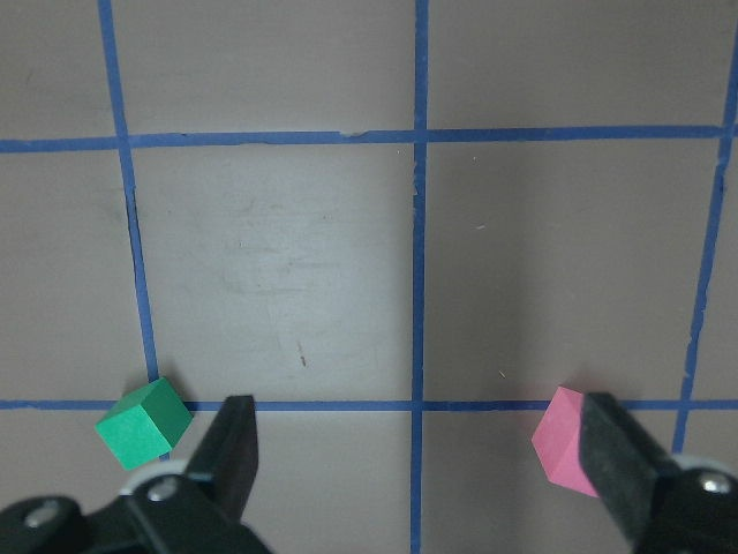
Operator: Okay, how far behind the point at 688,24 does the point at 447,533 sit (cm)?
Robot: 12.3
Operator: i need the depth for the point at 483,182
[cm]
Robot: 43.3
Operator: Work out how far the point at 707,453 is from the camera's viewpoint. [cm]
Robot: 49.2
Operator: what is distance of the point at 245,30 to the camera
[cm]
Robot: 40.8
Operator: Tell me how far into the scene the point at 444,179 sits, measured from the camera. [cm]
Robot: 43.3
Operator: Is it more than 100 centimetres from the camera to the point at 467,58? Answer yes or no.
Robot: No
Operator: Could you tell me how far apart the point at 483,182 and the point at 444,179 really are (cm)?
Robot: 3.2
